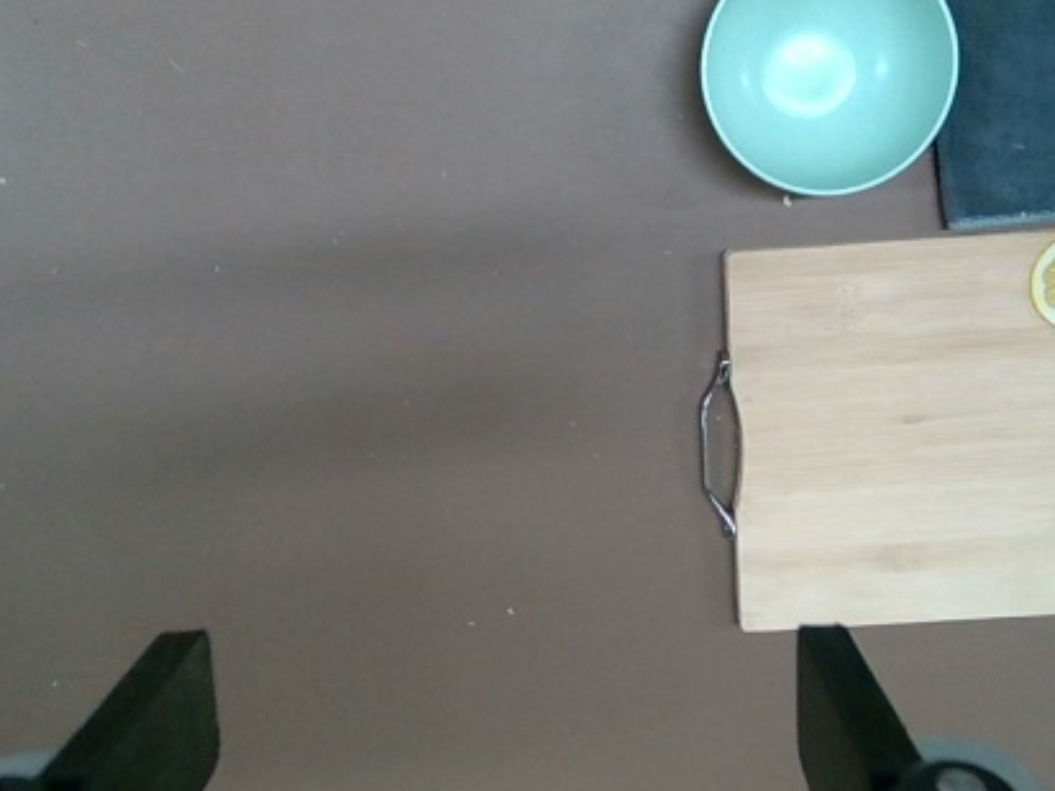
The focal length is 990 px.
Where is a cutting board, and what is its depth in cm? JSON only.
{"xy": [928, 433], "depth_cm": 58.9}
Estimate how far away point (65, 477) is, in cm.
60.5
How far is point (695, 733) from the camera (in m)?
0.63
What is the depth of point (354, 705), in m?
0.63
